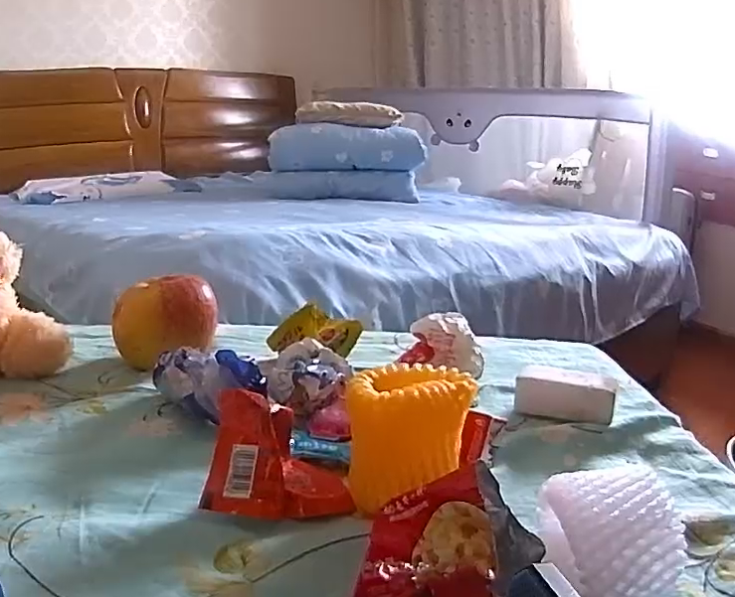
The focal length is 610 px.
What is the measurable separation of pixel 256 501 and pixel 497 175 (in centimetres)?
234.7

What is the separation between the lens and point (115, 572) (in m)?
0.243

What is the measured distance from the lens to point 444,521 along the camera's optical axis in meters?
0.224

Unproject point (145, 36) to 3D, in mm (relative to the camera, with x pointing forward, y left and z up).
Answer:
(2591, 976, 1278)

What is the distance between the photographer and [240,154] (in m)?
2.967

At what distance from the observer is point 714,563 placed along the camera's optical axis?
0.277 meters

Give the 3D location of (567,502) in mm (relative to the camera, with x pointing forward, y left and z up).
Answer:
(247, -90, -84)

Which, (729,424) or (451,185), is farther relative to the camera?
(451,185)

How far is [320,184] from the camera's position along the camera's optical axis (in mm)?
2008

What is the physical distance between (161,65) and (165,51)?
0.247ft

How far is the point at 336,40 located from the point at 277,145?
1.711 meters

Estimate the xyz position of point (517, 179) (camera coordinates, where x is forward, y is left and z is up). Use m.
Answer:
(2.425, -0.617, 0.491)

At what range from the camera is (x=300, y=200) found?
197.1cm

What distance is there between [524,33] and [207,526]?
3.172m

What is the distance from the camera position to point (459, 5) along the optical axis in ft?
10.439

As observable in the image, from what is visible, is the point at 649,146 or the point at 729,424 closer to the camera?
the point at 729,424

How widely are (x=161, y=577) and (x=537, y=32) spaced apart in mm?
3170

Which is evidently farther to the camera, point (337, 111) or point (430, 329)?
point (337, 111)

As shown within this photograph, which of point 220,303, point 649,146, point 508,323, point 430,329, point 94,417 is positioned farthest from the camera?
point 649,146

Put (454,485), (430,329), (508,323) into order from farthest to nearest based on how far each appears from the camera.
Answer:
(508,323), (430,329), (454,485)

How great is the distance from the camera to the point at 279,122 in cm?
313.6

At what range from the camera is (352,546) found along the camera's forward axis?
28.2cm

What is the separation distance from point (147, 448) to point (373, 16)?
369.1 centimetres
